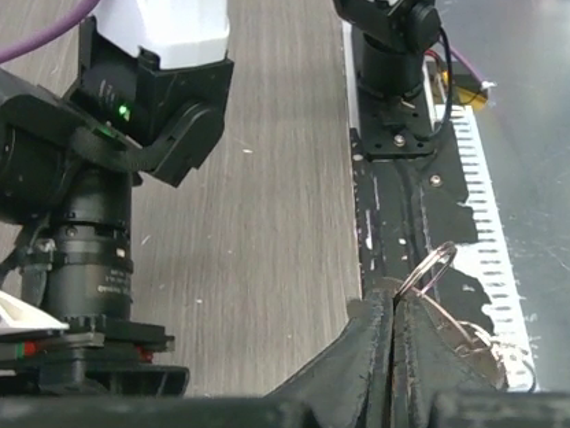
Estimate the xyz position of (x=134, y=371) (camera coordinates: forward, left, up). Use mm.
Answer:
(340, 79, -86)

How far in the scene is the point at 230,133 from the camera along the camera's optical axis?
0.59 meters

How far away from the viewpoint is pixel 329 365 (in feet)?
0.31

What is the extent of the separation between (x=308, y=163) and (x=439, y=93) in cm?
16.1

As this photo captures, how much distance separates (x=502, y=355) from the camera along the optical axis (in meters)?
0.43

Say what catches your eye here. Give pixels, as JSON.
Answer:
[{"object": "wire keyring", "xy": [433, 264]}]

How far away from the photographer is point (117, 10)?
33.7 centimetres

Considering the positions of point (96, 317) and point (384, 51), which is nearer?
point (96, 317)

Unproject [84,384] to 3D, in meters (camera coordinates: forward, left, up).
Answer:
(0.310, 0.096, -0.084)

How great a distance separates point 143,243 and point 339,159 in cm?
18.8

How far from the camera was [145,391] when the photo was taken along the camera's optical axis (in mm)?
352

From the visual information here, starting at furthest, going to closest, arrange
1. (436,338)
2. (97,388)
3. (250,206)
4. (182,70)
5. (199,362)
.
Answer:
1. (250,206)
2. (199,362)
3. (182,70)
4. (97,388)
5. (436,338)

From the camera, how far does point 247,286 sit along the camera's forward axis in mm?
489

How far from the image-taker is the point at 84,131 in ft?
1.08

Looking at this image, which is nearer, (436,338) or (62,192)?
(436,338)

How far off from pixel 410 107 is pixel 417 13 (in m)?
0.12

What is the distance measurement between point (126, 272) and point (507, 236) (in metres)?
0.32

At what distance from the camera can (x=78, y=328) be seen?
1.046 feet
